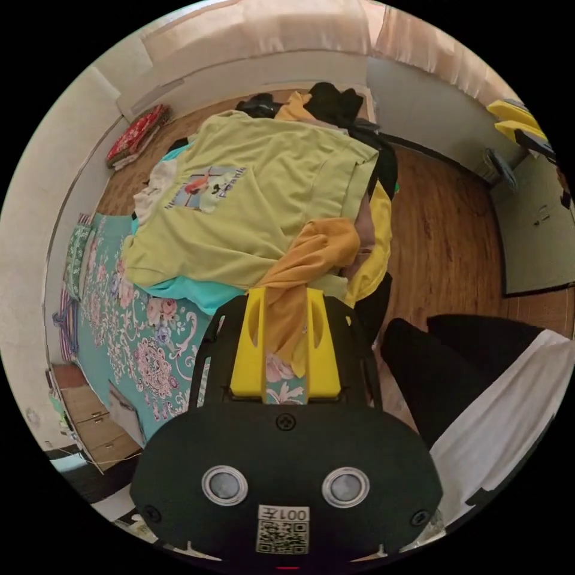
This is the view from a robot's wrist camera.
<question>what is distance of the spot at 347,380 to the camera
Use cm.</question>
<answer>Around 6.5 cm.</answer>
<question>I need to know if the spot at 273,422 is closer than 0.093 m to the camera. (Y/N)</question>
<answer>Y</answer>
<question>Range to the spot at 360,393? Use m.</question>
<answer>Approximately 0.060 m.</answer>
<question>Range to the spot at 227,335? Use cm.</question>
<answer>It's 8.4 cm away.</answer>
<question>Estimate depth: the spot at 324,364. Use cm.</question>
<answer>Close to 7.2 cm.</answer>
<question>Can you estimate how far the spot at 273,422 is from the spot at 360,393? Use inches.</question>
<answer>It comes to 1.5 in.</answer>
